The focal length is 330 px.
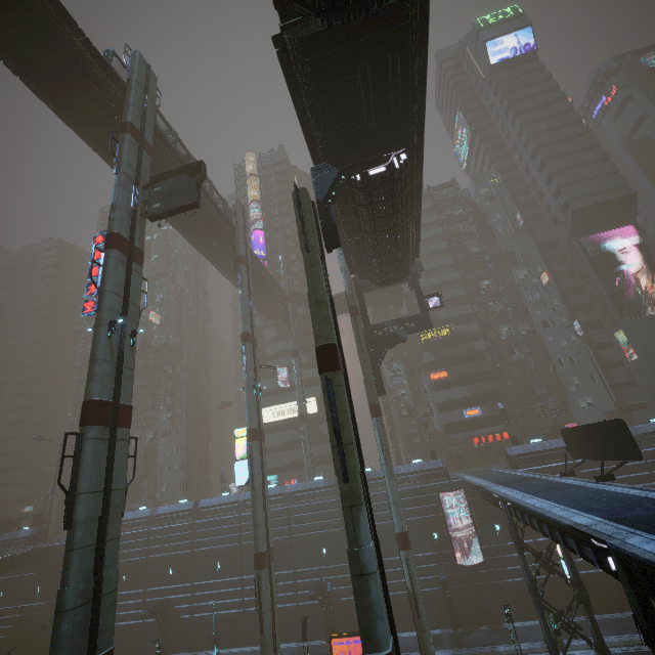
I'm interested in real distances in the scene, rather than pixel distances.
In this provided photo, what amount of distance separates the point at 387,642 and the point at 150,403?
2611 inches

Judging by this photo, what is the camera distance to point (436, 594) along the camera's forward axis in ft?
102

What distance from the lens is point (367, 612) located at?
9.14 m

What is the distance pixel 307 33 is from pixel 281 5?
1235mm

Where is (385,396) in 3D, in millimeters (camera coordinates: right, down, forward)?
(9032, 10791, 51156)

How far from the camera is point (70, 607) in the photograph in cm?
1116

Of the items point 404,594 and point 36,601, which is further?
point 36,601

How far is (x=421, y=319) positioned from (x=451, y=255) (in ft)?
109

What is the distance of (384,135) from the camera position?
1590 cm

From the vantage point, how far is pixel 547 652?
968 inches

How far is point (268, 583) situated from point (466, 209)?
58.9 metres

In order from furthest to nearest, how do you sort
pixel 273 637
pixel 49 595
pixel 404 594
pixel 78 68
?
1. pixel 49 595
2. pixel 404 594
3. pixel 273 637
4. pixel 78 68

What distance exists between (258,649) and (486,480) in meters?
28.2

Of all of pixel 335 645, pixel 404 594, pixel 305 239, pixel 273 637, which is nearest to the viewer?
pixel 305 239

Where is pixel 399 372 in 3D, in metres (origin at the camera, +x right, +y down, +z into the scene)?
(11.16, 6.89, 50.66)

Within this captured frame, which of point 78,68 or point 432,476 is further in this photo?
point 432,476

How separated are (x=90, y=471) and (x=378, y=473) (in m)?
30.2

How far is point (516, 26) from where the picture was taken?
6284 cm

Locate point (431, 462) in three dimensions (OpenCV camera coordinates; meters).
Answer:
(11.45, 14.83, 36.09)

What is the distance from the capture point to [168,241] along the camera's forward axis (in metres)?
77.0

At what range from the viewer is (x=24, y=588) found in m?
40.8

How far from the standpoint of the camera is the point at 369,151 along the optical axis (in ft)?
52.7

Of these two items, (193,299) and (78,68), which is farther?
(193,299)
